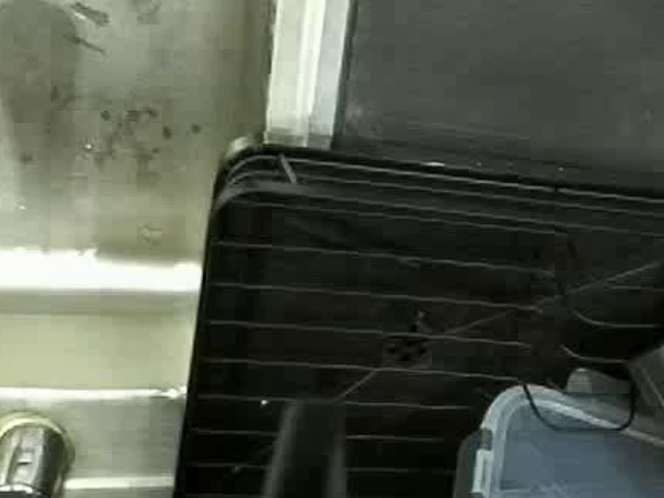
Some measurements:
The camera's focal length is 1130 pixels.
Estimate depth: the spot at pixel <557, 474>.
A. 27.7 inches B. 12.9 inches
A

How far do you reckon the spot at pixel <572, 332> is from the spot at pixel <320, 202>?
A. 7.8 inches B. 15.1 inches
A

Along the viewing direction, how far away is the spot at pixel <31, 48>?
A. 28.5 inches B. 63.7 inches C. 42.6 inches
A

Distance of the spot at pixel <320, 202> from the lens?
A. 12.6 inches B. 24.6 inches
B

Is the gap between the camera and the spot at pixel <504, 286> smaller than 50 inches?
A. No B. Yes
B

